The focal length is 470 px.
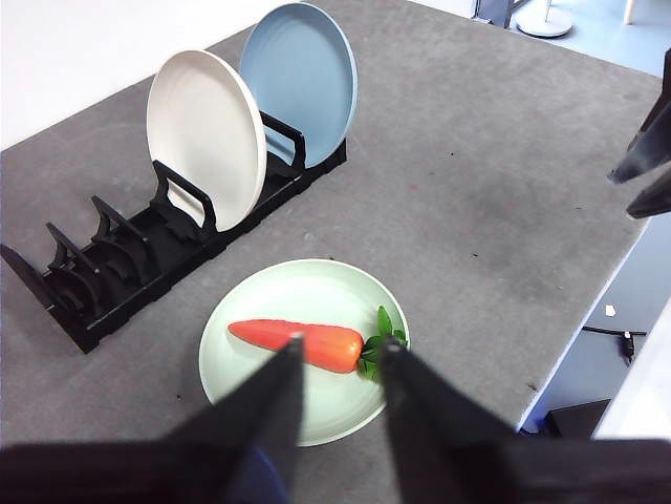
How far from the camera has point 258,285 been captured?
508mm

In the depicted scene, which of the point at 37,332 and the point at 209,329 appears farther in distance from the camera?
the point at 37,332

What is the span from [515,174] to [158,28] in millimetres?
644

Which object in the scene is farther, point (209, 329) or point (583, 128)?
point (583, 128)

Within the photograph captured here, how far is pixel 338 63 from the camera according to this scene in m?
0.583

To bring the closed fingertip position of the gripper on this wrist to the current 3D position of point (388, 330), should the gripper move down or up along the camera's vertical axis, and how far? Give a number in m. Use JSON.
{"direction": "down", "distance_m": 0.050}

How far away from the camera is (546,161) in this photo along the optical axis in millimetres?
646

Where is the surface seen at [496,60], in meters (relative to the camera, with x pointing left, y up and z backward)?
(-0.262, 0.329, -0.818)

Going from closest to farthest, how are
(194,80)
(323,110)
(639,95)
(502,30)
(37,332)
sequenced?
(37,332) < (194,80) < (323,110) < (639,95) < (502,30)

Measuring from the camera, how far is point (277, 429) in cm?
9.6

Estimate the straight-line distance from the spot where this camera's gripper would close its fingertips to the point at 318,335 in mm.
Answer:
324

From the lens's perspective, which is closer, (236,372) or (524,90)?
(236,372)

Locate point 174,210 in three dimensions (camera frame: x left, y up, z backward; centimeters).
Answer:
(20.3, 5.1, -57.5)

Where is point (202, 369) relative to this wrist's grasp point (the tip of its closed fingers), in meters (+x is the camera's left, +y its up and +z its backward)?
(0.130, -0.081, -0.311)

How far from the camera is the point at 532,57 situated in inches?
32.28

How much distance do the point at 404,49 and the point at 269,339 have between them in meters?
0.623

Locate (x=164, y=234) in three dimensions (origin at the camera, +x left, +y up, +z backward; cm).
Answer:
(21.5, 2.2, -57.5)

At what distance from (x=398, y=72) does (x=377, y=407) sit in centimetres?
59.1

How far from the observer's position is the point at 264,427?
0.286 feet

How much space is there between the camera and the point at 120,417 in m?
0.441

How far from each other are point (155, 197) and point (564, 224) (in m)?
0.490

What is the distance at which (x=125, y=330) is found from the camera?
502 millimetres

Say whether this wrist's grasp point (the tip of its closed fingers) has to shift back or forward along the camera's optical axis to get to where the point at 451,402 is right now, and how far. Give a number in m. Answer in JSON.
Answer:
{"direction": "back", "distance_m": 0.042}

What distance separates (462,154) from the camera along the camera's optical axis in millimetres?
664

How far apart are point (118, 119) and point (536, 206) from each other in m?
0.636

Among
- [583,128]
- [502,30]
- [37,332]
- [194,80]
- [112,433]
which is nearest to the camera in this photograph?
[112,433]

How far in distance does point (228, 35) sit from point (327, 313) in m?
0.691
